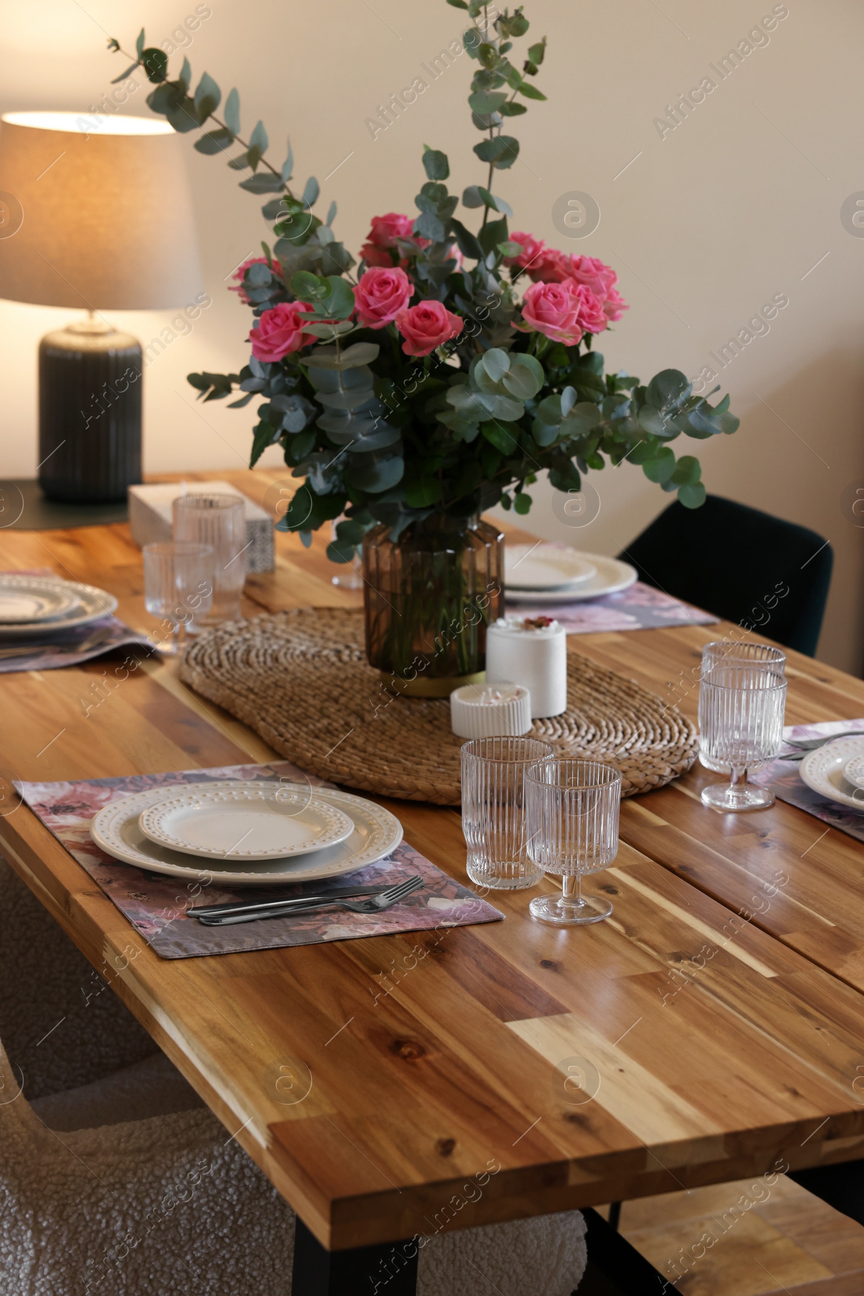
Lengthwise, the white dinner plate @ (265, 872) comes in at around 0.26 meters.
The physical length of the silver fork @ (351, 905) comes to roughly 0.19 meters.
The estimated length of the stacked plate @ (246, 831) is 0.27 meters.
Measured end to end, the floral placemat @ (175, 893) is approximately 0.41 meters.
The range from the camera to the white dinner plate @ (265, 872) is 1.80 meters.
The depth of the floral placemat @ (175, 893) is 1.78 meters.
